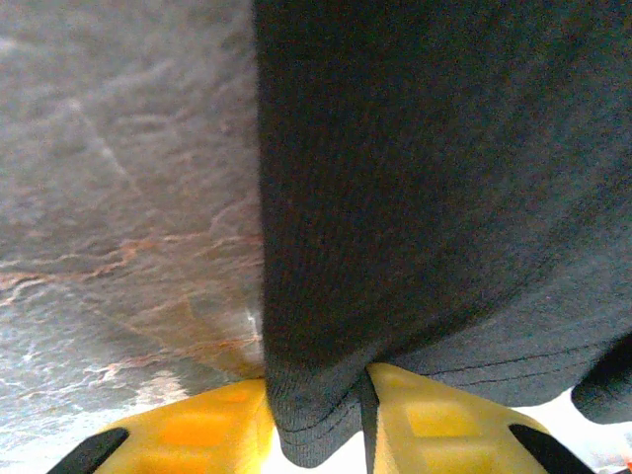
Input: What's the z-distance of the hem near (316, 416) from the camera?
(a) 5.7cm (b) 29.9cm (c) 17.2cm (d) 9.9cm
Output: (d)
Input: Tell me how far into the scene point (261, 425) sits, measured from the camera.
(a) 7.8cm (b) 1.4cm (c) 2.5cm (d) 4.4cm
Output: (a)
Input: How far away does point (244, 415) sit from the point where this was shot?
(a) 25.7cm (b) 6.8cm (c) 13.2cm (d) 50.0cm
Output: (b)
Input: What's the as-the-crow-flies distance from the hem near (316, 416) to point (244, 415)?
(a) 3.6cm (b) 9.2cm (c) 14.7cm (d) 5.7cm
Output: (a)
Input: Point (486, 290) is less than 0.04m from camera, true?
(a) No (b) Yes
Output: (a)
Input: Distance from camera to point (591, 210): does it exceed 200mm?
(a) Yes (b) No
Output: (b)
